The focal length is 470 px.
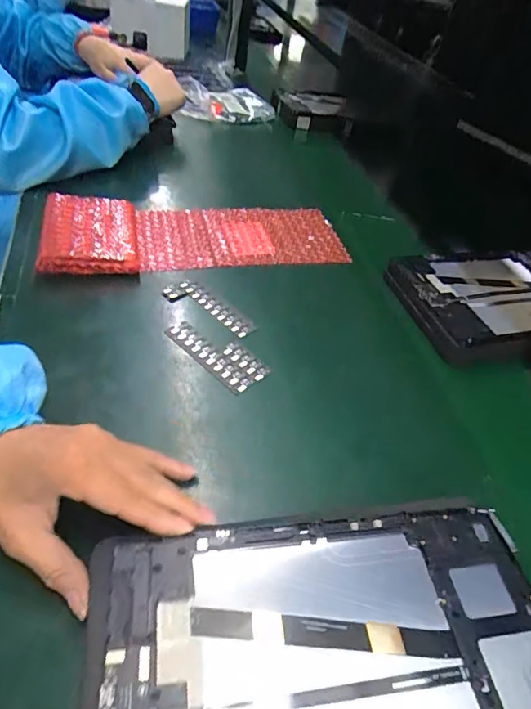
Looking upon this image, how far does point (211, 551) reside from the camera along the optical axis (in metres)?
0.267

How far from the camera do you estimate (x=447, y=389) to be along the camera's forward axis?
467 mm

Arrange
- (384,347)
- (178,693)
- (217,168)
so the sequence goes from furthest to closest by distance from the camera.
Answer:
(217,168) > (384,347) > (178,693)

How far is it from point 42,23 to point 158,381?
76.2cm

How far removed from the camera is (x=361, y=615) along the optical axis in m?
0.251

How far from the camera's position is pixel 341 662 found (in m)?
0.233

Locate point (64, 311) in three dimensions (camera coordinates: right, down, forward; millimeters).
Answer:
(-189, -40, 442)

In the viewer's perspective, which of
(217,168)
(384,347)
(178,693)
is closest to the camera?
(178,693)

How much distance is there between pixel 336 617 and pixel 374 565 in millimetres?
39

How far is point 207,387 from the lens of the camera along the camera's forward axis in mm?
565

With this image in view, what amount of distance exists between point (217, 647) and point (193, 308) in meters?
0.302

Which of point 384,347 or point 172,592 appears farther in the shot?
point 384,347

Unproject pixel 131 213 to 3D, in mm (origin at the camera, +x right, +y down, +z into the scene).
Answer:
(-154, -162, 539)

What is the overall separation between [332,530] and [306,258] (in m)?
0.345

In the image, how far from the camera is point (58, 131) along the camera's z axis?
0.579 metres

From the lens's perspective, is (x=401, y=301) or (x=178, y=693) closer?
(x=178, y=693)

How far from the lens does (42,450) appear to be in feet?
0.834

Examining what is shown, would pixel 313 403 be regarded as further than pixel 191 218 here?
No

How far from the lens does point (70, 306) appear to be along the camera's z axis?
0.449m

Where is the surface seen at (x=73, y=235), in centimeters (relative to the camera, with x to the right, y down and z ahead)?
(-20.3, -12.5, 49.9)

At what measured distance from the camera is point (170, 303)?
1.514 feet

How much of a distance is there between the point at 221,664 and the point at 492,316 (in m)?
0.435
